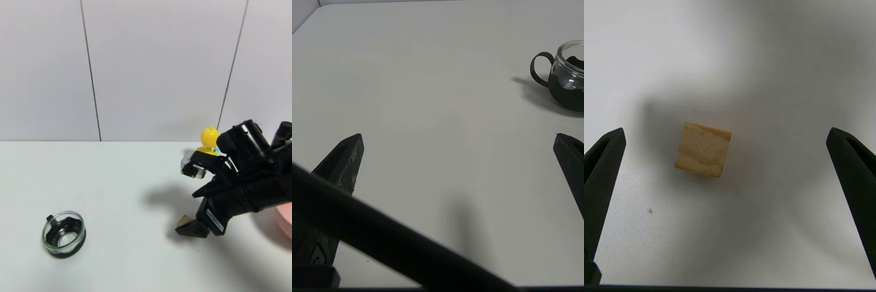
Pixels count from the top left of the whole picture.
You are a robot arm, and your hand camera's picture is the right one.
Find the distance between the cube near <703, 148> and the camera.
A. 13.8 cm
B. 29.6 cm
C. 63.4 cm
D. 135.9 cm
A
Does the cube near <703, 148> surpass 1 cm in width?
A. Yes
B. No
A
